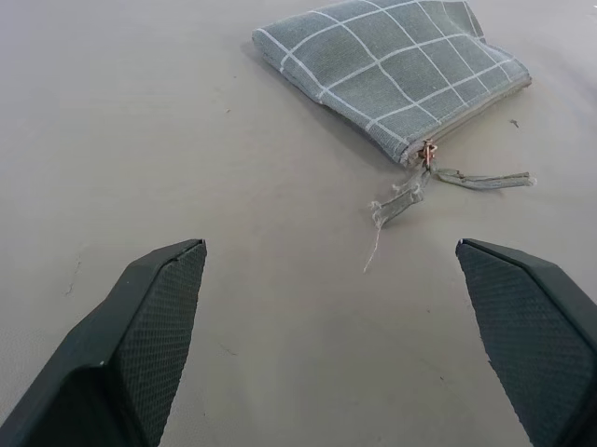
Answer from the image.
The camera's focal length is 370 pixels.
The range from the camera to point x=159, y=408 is 6.8 centimeters.
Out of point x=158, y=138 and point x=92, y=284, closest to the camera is point x=92, y=284.
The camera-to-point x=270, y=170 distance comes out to 16.8 centimeters.
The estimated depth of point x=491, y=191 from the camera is 19.5 centimeters.
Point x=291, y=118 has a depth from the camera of 19.5 centimeters.
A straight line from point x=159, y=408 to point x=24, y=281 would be 7.8 centimeters long.
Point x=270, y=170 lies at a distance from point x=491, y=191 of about 11.9 centimeters.
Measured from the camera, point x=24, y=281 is 11.4 centimeters away.
